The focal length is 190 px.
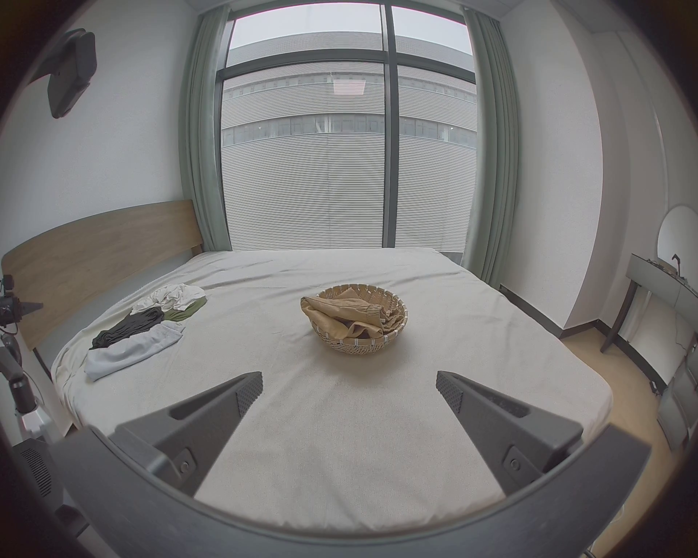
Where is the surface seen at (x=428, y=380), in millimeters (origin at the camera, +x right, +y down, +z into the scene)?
(177, 223, 368)

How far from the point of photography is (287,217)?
4.769 feet

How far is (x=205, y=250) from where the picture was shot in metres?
1.388

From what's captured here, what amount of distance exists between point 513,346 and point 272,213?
1.670 m

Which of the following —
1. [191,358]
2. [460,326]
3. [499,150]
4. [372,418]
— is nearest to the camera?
[372,418]

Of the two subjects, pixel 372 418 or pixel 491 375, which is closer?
pixel 372 418

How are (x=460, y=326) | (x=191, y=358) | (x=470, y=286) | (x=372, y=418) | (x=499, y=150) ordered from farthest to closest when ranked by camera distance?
(x=499, y=150), (x=470, y=286), (x=460, y=326), (x=191, y=358), (x=372, y=418)

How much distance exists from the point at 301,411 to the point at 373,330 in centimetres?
21.8

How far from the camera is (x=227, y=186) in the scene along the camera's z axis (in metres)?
1.331

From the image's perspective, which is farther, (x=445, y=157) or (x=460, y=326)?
(x=445, y=157)

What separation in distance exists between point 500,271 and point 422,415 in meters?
1.682

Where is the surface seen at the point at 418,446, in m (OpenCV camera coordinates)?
(0.118, 0.281, 0.241)

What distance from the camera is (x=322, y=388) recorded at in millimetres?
361

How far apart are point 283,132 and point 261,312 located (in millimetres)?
1413

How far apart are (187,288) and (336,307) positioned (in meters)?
0.714

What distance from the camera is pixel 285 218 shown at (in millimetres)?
1456

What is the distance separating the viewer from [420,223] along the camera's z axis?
1404 mm

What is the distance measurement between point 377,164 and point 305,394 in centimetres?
154.9

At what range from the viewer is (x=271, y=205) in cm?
141.0

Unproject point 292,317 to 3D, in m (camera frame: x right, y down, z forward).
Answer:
(-0.183, 0.124, 0.603)

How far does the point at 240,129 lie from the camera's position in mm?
1163

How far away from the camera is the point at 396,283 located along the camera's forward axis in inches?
32.57

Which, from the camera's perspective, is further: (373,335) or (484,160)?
(484,160)
